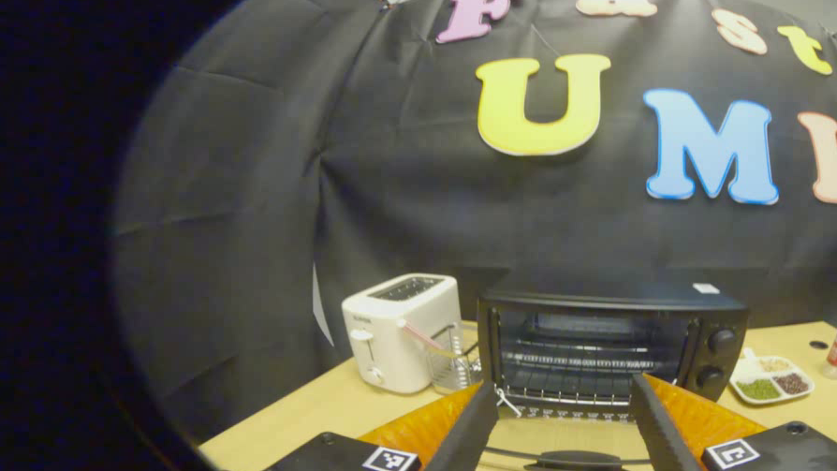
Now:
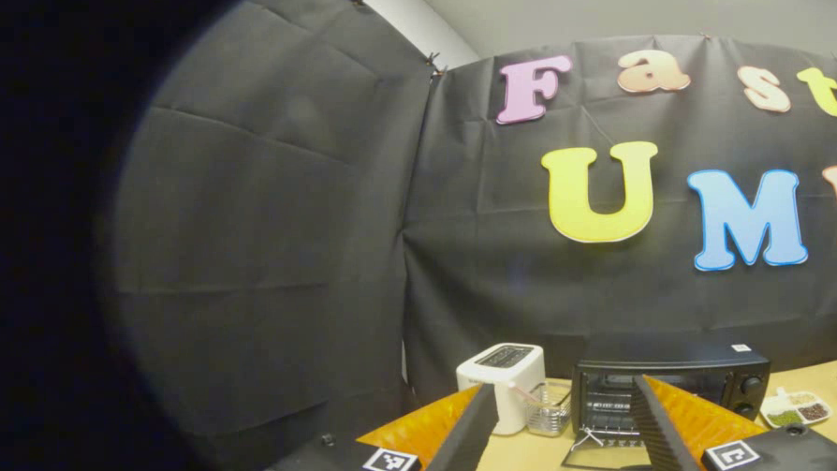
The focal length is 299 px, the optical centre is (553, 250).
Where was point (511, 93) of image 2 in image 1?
[457, 15]
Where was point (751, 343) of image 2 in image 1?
[717, 284]
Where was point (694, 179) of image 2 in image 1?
[651, 96]
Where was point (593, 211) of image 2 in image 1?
[528, 120]
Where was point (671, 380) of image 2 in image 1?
[617, 329]
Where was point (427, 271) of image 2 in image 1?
[342, 198]
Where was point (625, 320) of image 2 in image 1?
[560, 252]
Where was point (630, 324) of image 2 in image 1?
[565, 257]
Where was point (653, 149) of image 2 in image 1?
[605, 62]
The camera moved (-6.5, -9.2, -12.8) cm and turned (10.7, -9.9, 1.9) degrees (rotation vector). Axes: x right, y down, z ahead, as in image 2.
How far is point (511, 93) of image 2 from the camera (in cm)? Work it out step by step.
Match in image 1: (457, 15)
Lens distortion: too large to triangulate
Estimated depth ≈ 108.7 cm
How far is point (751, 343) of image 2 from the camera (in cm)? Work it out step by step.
Match in image 1: (717, 284)
Lens distortion: too large to triangulate
Estimated depth ≈ 68.2 cm
